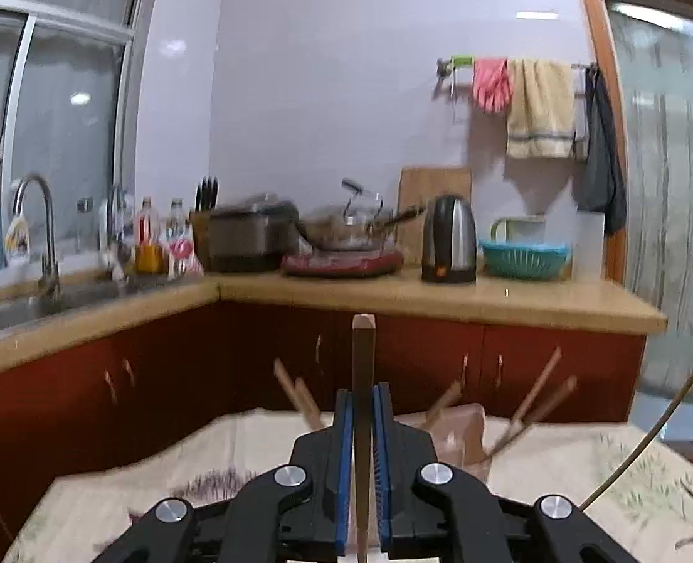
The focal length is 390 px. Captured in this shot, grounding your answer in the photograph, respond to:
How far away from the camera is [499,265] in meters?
1.049

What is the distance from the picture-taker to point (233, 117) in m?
1.634

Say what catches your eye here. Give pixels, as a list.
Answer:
- chopstick [362, 358]

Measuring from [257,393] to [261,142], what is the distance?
3.543 feet

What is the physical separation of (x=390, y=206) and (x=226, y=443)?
1037 mm

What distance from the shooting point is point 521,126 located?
3.597 ft

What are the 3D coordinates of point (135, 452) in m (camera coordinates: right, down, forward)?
(-0.502, 0.391, 0.738)

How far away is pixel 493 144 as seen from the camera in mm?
1216

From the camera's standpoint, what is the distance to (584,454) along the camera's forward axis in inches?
19.41

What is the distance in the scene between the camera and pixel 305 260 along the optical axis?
1085mm

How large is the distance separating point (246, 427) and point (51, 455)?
0.435 meters

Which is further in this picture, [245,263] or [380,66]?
[380,66]

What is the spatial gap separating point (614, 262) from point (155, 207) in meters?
1.632

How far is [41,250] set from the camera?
3.290ft

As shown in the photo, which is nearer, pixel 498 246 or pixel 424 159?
pixel 498 246

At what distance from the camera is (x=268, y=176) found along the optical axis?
5.228 ft

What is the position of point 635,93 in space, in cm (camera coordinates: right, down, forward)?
(120.4, -82.3, 113.3)
